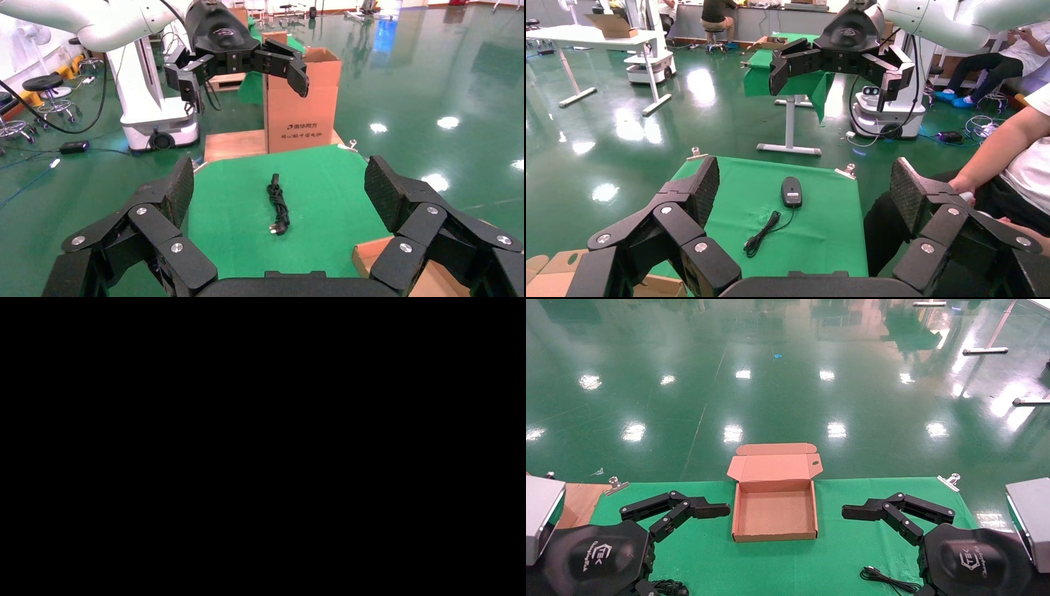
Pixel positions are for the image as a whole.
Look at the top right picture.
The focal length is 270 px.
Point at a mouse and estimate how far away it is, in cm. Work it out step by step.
Location: (791, 191)
Edge pixels: (781, 192), (802, 192)
Span in the image = 802 − 781 = 21 px
Real span ≈ 6.4 cm
Distance from the camera = focal length × real span ÷ span in the image = 270 × 6.4 ÷ 21 = 82.3 cm
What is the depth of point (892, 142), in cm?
248.4
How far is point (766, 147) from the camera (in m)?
2.300
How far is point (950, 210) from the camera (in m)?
0.104
